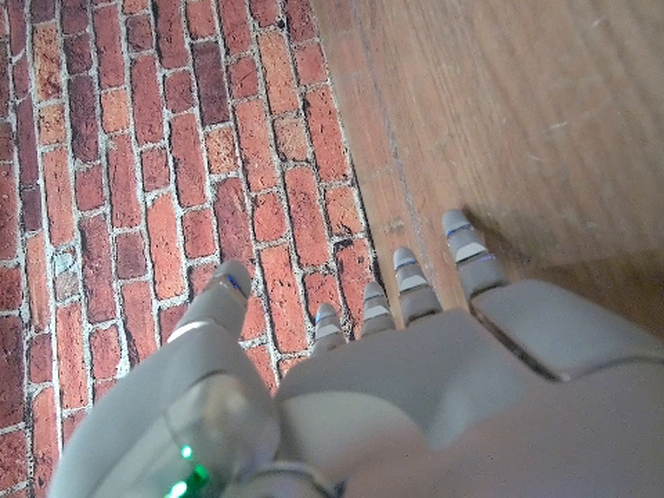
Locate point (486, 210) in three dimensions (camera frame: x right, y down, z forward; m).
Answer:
(0.081, -0.018, 0.163)

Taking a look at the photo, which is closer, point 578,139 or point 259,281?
point 578,139

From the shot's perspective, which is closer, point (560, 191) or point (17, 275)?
point (560, 191)

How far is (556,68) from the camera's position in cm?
10.3

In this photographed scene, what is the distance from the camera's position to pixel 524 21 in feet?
0.366

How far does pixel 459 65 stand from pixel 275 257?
17.77 inches

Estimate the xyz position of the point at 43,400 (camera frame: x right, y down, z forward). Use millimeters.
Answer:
(-528, 256, 557)

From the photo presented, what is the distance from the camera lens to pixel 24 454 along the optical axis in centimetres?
53.9

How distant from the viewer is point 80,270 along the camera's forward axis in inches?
23.06

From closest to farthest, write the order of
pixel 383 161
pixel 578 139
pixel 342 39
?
pixel 578 139
pixel 383 161
pixel 342 39

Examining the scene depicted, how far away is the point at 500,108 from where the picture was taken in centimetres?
13.5

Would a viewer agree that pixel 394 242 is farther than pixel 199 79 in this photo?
No

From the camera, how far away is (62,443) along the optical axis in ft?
1.764

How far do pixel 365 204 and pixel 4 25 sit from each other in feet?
2.921

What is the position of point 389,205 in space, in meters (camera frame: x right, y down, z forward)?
(0.070, -0.048, 0.374)

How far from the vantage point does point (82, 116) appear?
2.106ft

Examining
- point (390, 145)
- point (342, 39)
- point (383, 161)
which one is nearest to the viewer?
point (390, 145)

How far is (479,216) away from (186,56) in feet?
2.330

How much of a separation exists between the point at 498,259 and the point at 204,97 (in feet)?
2.133

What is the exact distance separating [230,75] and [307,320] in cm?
48.2

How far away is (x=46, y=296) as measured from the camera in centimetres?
58.8

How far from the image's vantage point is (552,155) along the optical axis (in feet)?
0.367
